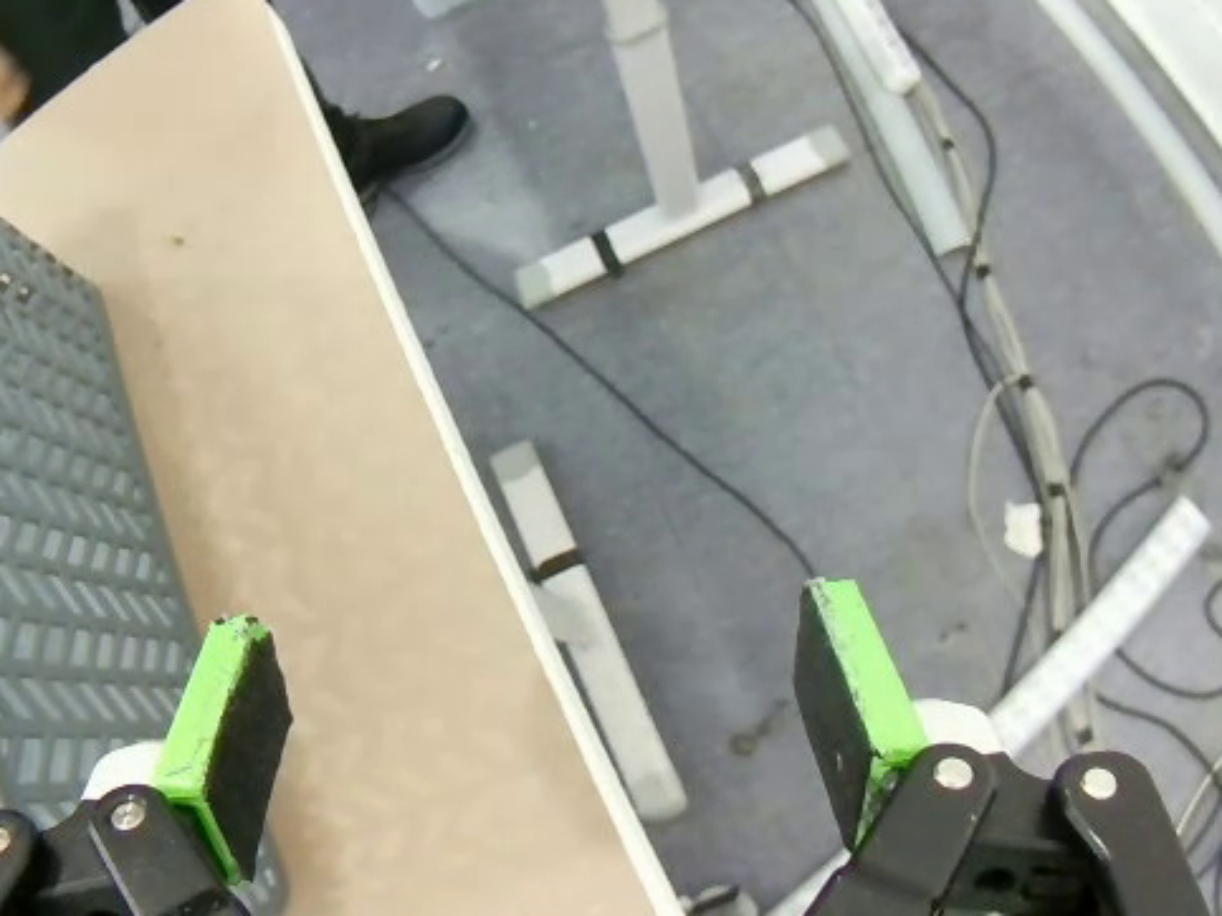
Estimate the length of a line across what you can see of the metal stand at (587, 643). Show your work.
Actual size ≈ 52.3 cm
Edges: (503, 450), (664, 819)
Size in pixels = √((664 - 503)² + (819 - 450)²) = 403 px
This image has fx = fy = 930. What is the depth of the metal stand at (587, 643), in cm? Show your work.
Depth = focal length × actual size / size in pixels = 930 × 52.3 / 403 = 120.7 cm
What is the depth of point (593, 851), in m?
0.26
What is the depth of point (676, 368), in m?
1.22
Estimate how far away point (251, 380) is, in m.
0.33
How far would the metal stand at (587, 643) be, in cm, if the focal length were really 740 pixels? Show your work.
Depth = focal length × actual size / size in pixels = 740 × 52.3 / 403 = 96.0 cm
